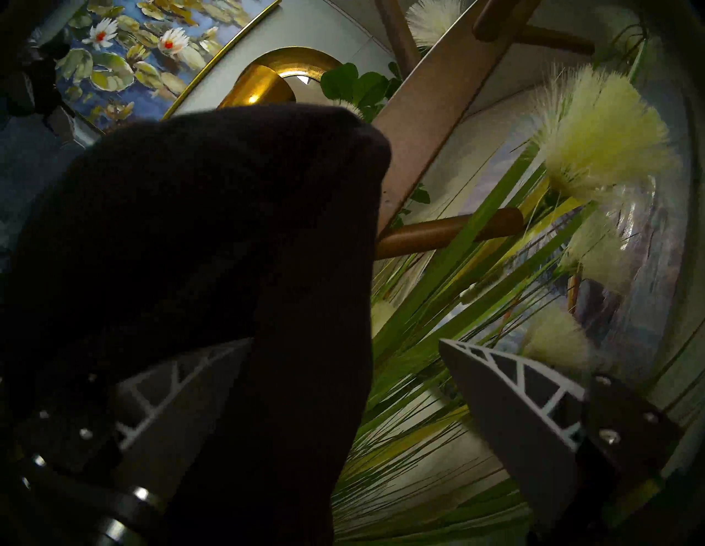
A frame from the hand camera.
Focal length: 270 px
- Which one's further back, the spot at (302,14) or the spot at (503,187)?
A. the spot at (302,14)
B. the spot at (503,187)
- A. the spot at (302,14)
- Could you figure out which of the spot at (138,381) and the spot at (124,91) is farther away?
A. the spot at (138,381)
B. the spot at (124,91)
- B. the spot at (124,91)
- In terms of distance to the camera, which is greater: the spot at (125,52) or the spot at (370,38)?
A. the spot at (125,52)
B. the spot at (370,38)
- B. the spot at (370,38)
- How far is the spot at (125,52) from the spot at (302,14)?
A. 525 millimeters
B. 1021 millimeters
- B. 1021 millimeters
